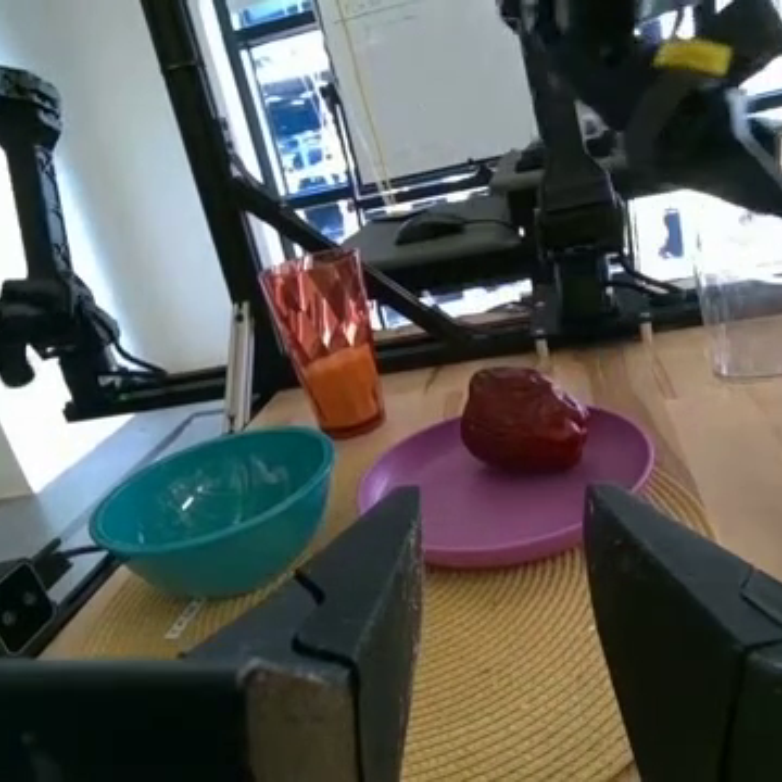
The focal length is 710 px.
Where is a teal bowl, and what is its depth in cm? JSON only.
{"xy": [196, 511], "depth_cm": 48.8}
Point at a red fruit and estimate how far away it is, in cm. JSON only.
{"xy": [524, 424], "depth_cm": 46.0}
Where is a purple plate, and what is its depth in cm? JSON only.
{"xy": [500, 520], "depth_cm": 44.6}
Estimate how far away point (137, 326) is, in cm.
334.9
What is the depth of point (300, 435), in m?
0.492
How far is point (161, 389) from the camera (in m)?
0.857
